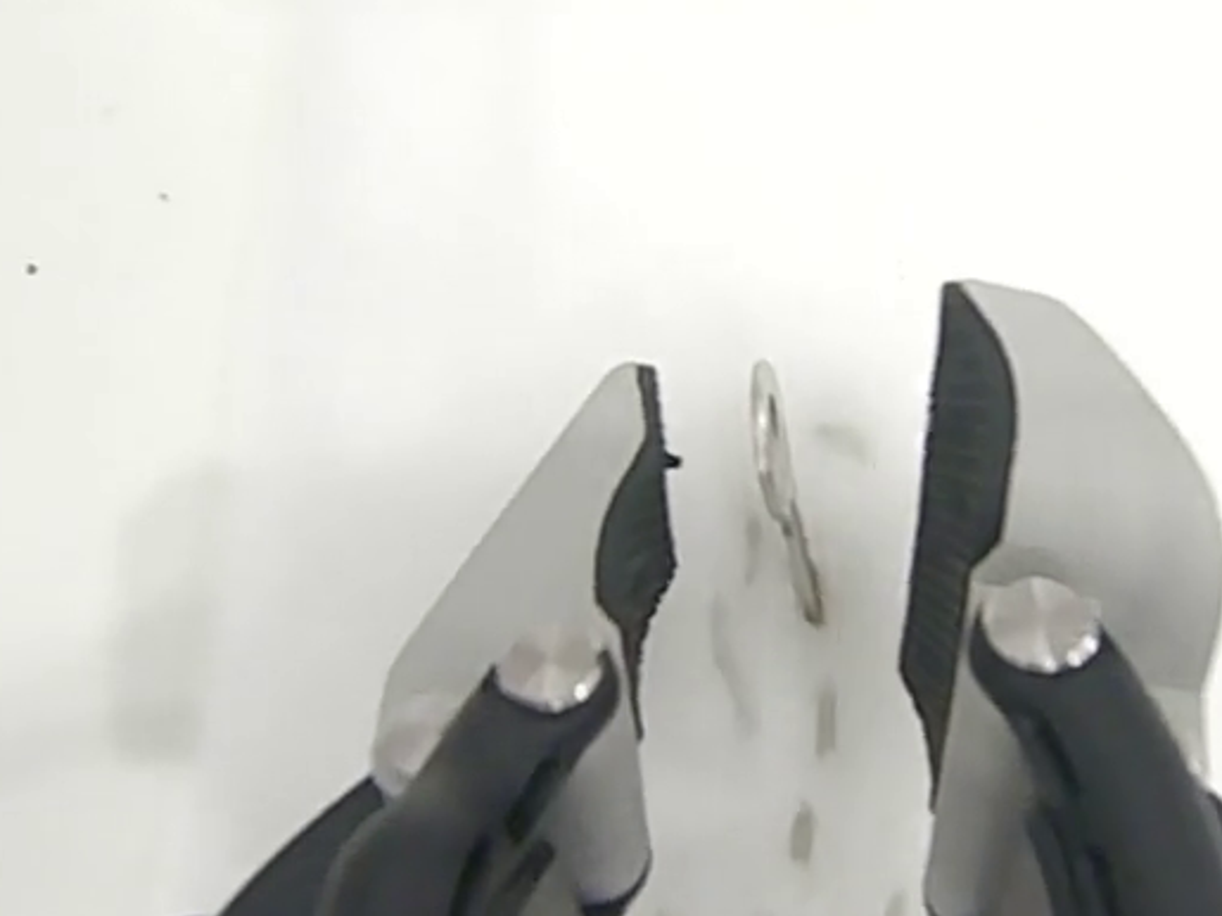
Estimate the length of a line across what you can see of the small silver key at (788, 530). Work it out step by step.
Actual size ≈ 3.4 cm
Edge pixels: (753, 367), (809, 624)
Size in pixels = √((809 − 753)² + (624 − 367)²) = 263 px
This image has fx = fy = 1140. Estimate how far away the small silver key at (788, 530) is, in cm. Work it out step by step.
Distance = focal length × actual size ÷ size in pixels = 1140 × 3.4 ÷ 263 = 14.7 cm
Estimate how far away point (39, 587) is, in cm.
14.0
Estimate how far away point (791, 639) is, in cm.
14.4
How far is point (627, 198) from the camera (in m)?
0.153
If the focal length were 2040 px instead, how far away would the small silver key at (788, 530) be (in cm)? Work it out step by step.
Distance = focal length × actual size ÷ size in pixels = 2040 × 3.4 ÷ 263 = 26.4 cm
